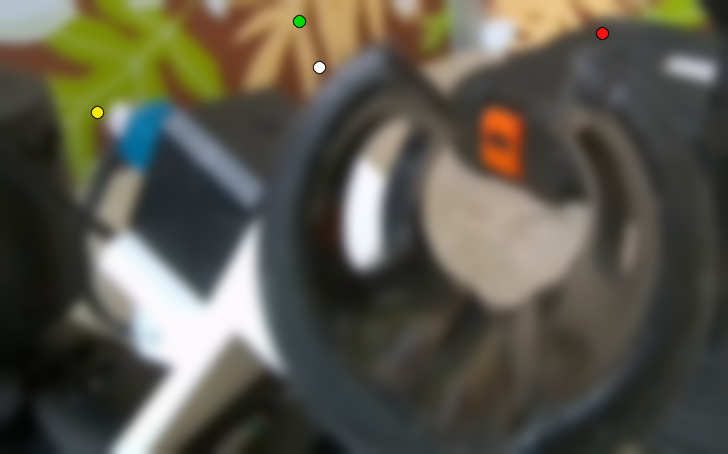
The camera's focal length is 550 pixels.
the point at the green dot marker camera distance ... 680 mm
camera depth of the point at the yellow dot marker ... 610 mm
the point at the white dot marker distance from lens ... 718 mm
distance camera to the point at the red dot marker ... 509 mm
